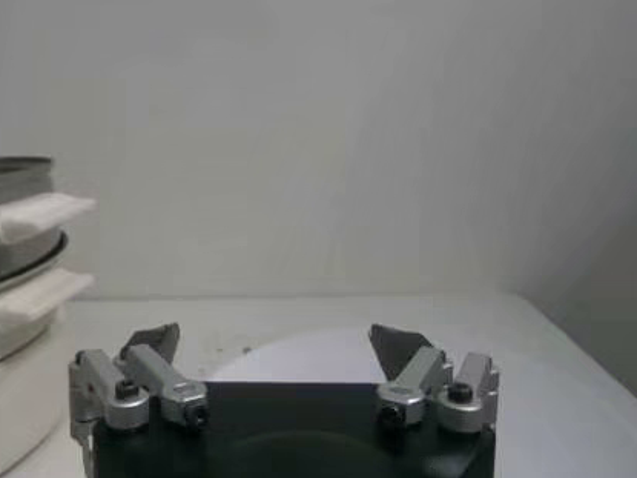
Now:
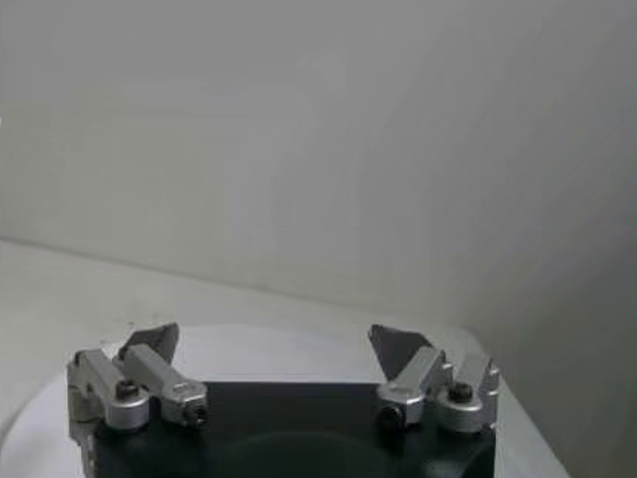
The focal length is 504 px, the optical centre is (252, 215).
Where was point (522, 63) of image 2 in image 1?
[515, 46]
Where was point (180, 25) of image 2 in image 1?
[201, 78]
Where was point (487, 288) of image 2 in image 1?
[527, 253]
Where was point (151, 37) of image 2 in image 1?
[177, 94]
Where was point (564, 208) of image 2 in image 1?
[581, 166]
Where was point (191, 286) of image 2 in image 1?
[258, 308]
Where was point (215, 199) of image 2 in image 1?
[263, 224]
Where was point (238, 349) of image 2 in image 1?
[323, 354]
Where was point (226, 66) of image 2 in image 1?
[249, 105]
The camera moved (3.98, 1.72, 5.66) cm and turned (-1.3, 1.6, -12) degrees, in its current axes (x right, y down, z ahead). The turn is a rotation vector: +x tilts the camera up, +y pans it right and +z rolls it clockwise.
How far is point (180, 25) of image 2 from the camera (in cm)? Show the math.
Same point in image 1: (201, 78)
Lens distortion: small
Corrected for the turn = (201, 78) rotated by (1.3, -1.6, 12) degrees = (218, 56)
Shift in x = 218 − 180 = 38 px
Pixels from centre = 218 − 252 = -34 px
Depth = (focal length × move right − pixels from centre × move ahead) / shift = (504 × 3.98 − (-34) × 5.66) / 38 = (2005.92 − (-192.44)) / 38 = 2198.36 / 38 = 57.9 cm
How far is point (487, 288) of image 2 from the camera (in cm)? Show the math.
Same point in image 1: (527, 253)
Lens distortion: small
Corrected for the turn = (527, 253) rotated by (1.3, -1.6, 12) degrees = (496, 295)
Shift in x = 496 − 487 = 9 px, too small to triangulate
Depth by eye ≈ 60.1 cm
